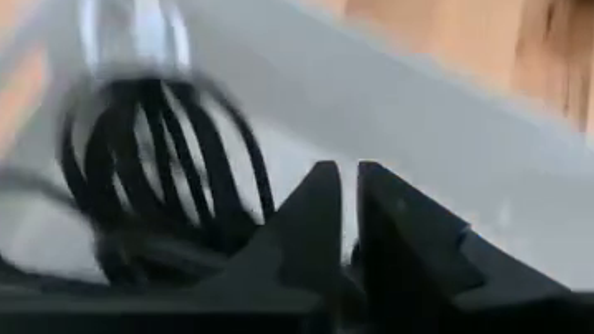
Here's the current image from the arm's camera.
I need to move sideways to line up with the tray at pixel (472, 146), and the move is 0.06 m to the right.
